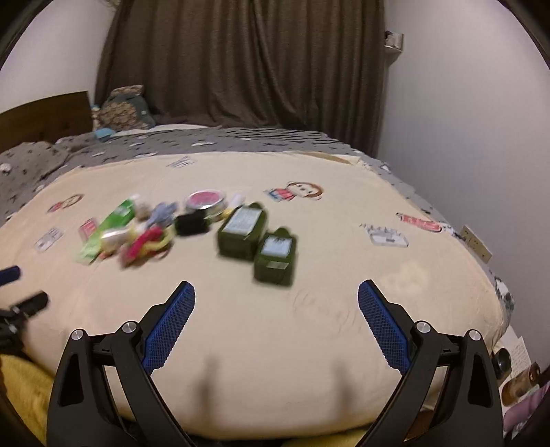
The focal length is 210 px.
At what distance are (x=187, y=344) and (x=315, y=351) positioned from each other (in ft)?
0.354

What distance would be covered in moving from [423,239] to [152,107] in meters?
1.972

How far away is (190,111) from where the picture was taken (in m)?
1.411

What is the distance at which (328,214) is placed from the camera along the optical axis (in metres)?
0.351

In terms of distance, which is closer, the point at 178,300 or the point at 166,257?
the point at 178,300

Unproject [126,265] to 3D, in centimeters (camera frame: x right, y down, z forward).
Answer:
(-18.2, 4.8, 21.1)

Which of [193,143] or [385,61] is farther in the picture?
[385,61]

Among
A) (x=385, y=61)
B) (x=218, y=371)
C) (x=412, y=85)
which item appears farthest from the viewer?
(x=385, y=61)

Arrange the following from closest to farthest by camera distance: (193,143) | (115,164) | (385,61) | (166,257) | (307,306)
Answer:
(307,306), (166,257), (115,164), (193,143), (385,61)

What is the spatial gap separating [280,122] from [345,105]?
0.572 m

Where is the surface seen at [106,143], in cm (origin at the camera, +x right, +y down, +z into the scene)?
(-101.9, -50.2, 90.8)

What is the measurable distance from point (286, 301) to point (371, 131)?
182.2cm

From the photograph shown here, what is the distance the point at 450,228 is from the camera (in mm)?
340

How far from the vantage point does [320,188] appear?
439 millimetres

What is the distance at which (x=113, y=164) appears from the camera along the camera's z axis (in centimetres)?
55.2

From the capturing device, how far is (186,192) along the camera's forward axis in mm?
389

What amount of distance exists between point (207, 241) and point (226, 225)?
46mm

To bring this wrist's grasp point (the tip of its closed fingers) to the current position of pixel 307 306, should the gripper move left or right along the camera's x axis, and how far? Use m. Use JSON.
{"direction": "right", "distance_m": 0.030}

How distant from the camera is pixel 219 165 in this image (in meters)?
0.532

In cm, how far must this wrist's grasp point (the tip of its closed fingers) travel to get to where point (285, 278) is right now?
7.9

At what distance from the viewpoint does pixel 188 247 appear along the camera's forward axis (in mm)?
253

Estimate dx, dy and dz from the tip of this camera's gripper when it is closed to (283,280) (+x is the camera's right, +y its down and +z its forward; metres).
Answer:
(0.008, 0.018, 0.079)

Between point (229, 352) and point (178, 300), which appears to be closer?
point (178, 300)

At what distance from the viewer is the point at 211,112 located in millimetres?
1404

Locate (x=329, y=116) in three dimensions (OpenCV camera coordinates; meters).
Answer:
(0.449, -0.895, 1.527)

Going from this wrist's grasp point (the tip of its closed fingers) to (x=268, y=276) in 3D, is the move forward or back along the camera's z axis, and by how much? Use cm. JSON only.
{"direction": "forward", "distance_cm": 7.8}

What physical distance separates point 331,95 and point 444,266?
1.645m
